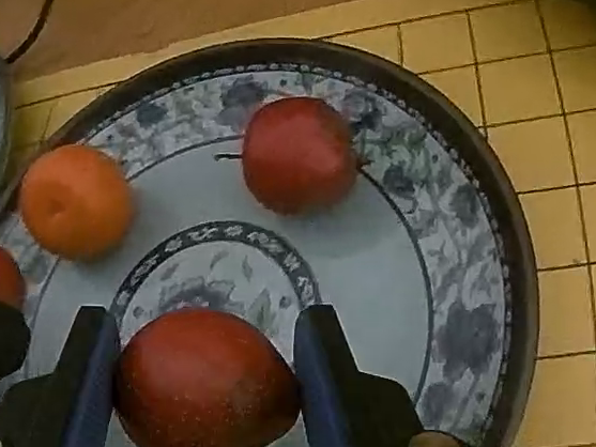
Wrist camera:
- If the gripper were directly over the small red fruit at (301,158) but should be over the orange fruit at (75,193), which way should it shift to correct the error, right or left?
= left
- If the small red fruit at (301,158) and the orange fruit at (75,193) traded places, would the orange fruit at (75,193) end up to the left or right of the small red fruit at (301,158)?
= right
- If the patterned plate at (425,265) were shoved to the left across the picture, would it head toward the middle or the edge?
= the middle
